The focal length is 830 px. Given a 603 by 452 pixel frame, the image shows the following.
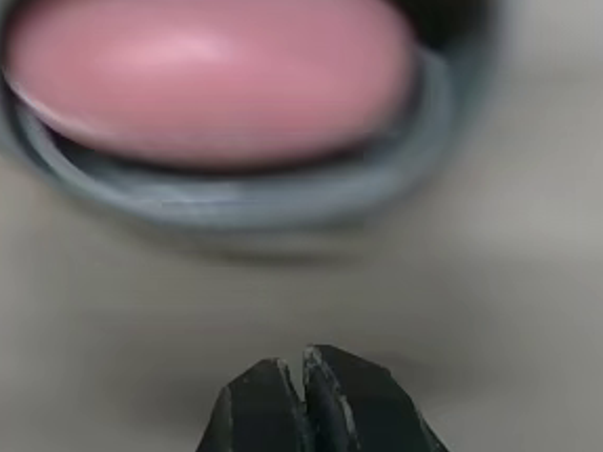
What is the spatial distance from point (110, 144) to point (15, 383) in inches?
1.41

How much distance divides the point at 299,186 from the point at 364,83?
15mm

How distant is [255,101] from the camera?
0.094 metres

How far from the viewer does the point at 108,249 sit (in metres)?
0.118

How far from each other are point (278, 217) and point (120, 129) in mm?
23

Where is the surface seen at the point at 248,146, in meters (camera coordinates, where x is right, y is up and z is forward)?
(-0.006, 0.009, 0.096)

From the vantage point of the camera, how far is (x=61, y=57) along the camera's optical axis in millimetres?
93

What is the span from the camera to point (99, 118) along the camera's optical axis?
0.307ft

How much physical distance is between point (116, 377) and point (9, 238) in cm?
2.7

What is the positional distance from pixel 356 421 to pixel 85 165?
5.0 cm

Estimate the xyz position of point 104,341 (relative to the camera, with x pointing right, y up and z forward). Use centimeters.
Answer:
(-2.7, -1.6, 11.0)

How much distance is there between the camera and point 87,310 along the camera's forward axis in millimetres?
113

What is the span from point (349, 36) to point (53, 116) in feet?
0.117

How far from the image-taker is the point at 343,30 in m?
0.097

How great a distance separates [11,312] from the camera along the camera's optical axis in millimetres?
111

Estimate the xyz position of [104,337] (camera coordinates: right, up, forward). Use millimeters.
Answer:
(-28, -15, 111)

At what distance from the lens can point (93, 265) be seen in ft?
0.382

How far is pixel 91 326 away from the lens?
0.111 meters
